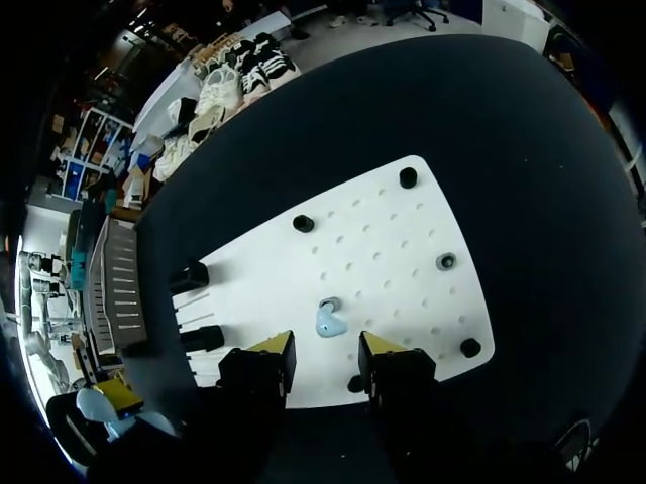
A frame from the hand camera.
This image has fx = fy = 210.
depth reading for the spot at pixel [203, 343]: 15 cm.
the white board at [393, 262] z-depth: 13 cm.
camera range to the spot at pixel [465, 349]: 10 cm.
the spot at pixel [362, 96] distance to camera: 16 cm.
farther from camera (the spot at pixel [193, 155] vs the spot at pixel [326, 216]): The spot at pixel [193, 155].
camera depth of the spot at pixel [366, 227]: 14 cm.
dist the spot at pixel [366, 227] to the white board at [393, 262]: 3 cm.
